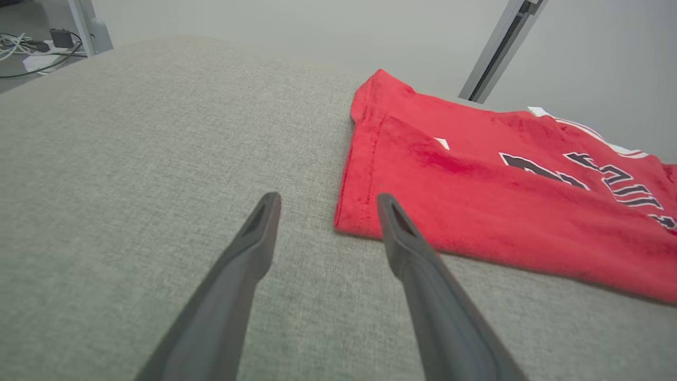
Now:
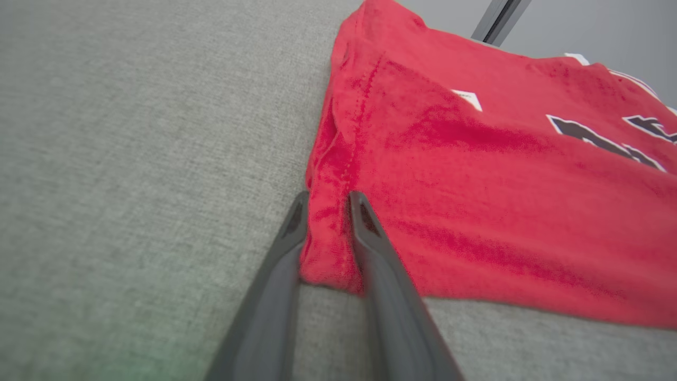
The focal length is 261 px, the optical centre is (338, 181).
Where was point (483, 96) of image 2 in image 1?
[453, 140]
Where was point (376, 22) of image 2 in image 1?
[379, 92]
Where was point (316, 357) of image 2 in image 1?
[349, 264]
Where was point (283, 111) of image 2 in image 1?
[323, 147]
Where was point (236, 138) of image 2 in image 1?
[298, 161]
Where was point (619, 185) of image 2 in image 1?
[543, 192]
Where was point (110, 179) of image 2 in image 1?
[235, 179]
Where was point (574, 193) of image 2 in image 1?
[507, 195]
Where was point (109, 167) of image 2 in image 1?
[233, 173]
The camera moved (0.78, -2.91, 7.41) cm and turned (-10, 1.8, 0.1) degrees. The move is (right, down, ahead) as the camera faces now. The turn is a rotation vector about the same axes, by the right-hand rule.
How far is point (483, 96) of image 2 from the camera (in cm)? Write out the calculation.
In image 1: (453, 140)
Lens distortion: small
With the camera's turn undone = (453, 140) rotated by (10, -1.8, -0.1) degrees = (448, 92)
Disparity in x = 448 - 483 = -35 px
Pixels from centre = 448 - 338 = 110 px
Depth = (focal length * move right - pixels from centre * move ahead) / disparity = (261 * 0.78 - 110 * 7.41) / (-35) = (203.58 - 815.1) / (-35) = -611.52 / (-35) = 17.5 cm
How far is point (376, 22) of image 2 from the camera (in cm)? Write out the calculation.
In image 1: (379, 92)
Lens distortion: small
With the camera's turn undone = (379, 92) rotated by (10, -1.8, -0.1) degrees = (373, 38)
Disparity in y = 38 - 22 = 16 px
Pixels from centre = 38 - 181 = -143 px
Depth = (focal length * move down - pixels from centre * move ahead) / disparity = (261 * (-2.91) - (-143) * 7.41) / 16 = (-759.51 - (-1059.63)) / 16 = 300.12 / 16 = 18.8 cm
